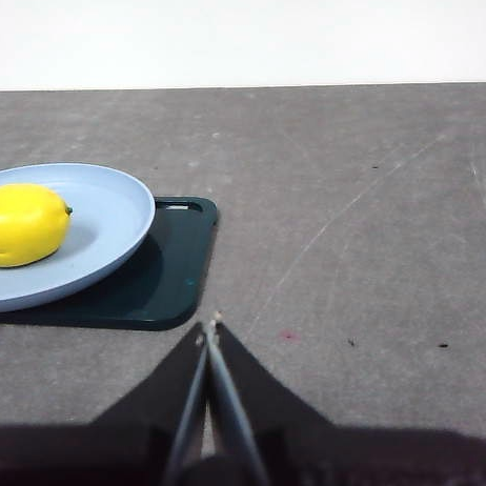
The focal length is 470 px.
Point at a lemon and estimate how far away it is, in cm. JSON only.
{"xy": [14, 225], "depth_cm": 32.1}
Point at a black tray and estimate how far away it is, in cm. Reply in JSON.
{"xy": [152, 294], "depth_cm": 32.6}
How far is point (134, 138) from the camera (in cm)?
58.4
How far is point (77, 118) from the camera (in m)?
0.654
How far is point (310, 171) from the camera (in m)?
0.483
